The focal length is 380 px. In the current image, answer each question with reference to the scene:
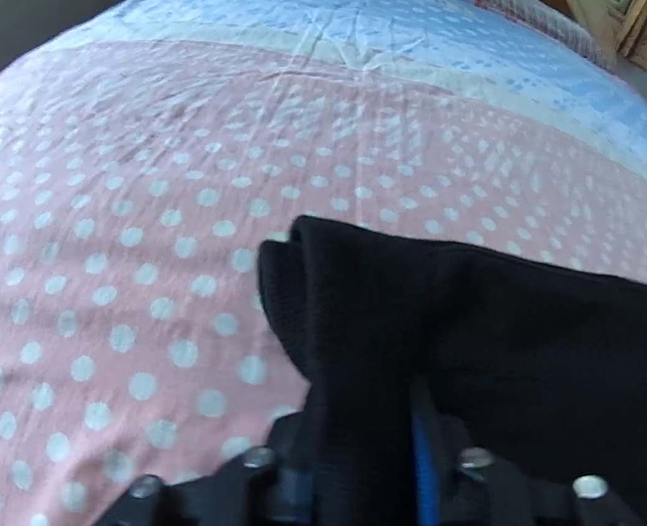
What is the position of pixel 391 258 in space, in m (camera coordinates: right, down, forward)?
(0.025, -0.002, 0.137)

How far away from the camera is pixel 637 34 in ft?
3.863

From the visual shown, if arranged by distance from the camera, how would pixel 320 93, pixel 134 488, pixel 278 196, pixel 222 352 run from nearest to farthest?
pixel 134 488
pixel 222 352
pixel 278 196
pixel 320 93

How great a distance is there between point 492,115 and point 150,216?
0.301m

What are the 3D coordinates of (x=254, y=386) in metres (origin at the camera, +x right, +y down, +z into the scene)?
(-0.024, 0.041, 0.122)

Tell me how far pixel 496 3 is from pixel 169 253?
158.1 centimetres

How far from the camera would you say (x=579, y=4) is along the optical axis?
1.206 metres

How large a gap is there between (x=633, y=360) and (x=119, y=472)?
0.225 m

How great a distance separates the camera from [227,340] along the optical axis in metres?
0.131

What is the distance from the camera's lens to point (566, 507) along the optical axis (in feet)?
0.186

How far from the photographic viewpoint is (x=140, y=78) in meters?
0.245

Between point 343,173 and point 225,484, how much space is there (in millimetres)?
169

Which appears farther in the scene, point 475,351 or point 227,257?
point 227,257

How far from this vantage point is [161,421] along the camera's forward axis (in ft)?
0.354

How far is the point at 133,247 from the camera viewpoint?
0.482ft

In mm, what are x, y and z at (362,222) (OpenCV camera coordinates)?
(18, -19, 181)

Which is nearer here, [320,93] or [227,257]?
[227,257]

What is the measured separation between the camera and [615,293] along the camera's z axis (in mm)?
159

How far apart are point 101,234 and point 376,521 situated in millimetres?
151

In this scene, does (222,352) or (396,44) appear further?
(396,44)

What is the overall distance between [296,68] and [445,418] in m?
0.293

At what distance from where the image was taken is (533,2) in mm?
1133

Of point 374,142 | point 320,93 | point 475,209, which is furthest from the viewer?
point 320,93
